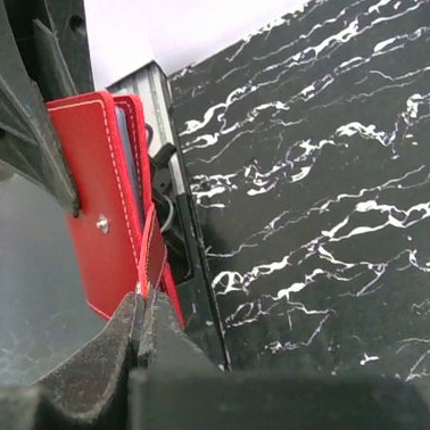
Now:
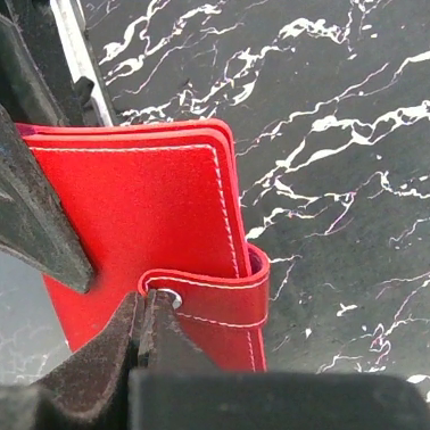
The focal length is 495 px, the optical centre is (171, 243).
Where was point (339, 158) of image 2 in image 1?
[376, 235]
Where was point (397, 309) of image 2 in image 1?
[413, 364]
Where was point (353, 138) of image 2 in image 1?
[389, 220]
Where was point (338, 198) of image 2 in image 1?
[371, 267]
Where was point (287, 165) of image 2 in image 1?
[330, 235]
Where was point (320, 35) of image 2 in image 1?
[370, 137]
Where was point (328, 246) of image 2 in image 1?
[358, 305]
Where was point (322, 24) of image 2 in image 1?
[372, 129]
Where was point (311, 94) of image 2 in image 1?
[357, 182]
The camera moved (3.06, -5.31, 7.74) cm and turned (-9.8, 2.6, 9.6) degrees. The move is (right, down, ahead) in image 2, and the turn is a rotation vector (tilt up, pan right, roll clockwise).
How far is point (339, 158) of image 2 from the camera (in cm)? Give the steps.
In image 1: (376, 235)
Lens distortion: small
Without the rotation = (376, 235) rotated by (9.8, -2.6, -9.6) degrees = (343, 118)
Shift in y = 118 - 158 = -40 px
Pixels from centre = 118 - 243 = -125 px
Depth = (focal length × move down - pixels from centre × move ahead) / shift = (495 × (-5.31) - (-125) × 7.74) / (-40) = (-2628.45 - (-967.5)) / (-40) = -1660.95 / (-40) = 41.5 cm
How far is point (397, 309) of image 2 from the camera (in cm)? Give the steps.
In image 1: (413, 364)
Lens distortion: small
Without the rotation = (413, 364) rotated by (9.8, -2.6, -9.6) degrees = (391, 238)
Shift in y = 238 - 309 = -71 px
Pixels from centre = 238 - 243 = -5 px
Depth = (focal length × move down - pixels from centre × move ahead) / shift = (495 × (-5.31) - (-5) × 7.74) / (-71) = (-2628.45 - (-38.7)) / (-71) = -2589.75 / (-71) = 36.5 cm
